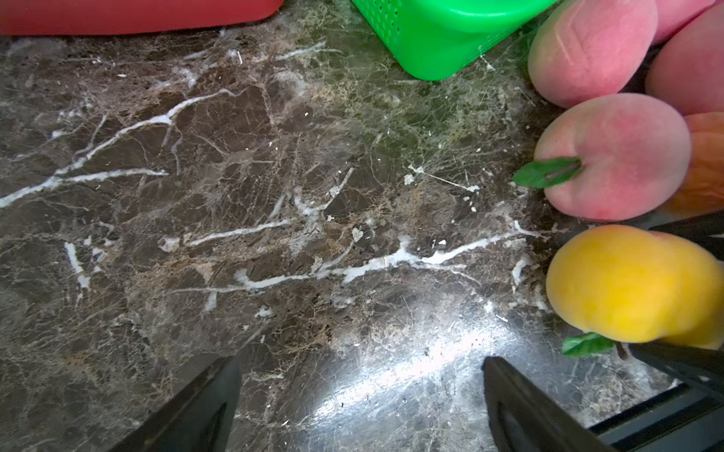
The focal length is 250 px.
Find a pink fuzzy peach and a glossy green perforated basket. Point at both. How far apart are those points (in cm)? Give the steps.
Pink fuzzy peach: at (624, 132), depth ≈ 15.3 cm
Glossy green perforated basket: at (436, 35), depth ≈ 16.3 cm
Difference across the image ≈ 12.7 cm
Depth difference = 16.3 - 15.3 = 1.0 cm
Total distance = √(difference across the image² + depth difference²) = √(12.7² + 1.0²) = 12.7 cm
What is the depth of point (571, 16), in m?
0.18
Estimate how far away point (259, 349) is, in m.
0.20
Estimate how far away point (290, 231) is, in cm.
20.9
